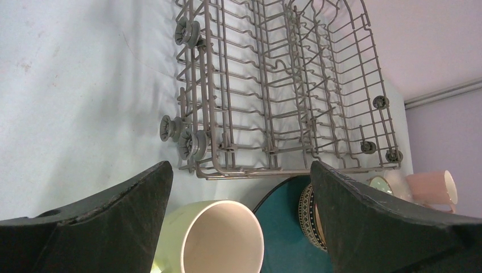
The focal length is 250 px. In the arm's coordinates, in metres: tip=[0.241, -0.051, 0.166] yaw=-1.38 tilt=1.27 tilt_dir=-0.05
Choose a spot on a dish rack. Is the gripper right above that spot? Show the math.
Dish rack: pixel (283, 100)
Going straight down, the gripper lands at: (152, 188)
Error right in the image ≈ 0.213 m
Error up in the image ≈ 0.165 m
Image right, in the arm's axes = (cos(yaw), sin(yaw)) = (cos(-1.38), sin(-1.38)) = (0.190, -0.982)
Image up, in the arm's axes = (-sin(yaw), cos(yaw)) = (0.982, 0.190)
Move = error right × image right + error up × image up = 0.213 × (0.190, -0.982) + 0.165 × (0.982, 0.190) = (0.203, -0.178) m
Target = tip + move = (0.241, -0.051) + (0.203, -0.178) = (0.444, -0.229) m
Distance to move = √(0.203² + (-0.178)²) = 0.270 m
Lined up (within 0.02 m)? 0.270 ≥ 0.02, so no
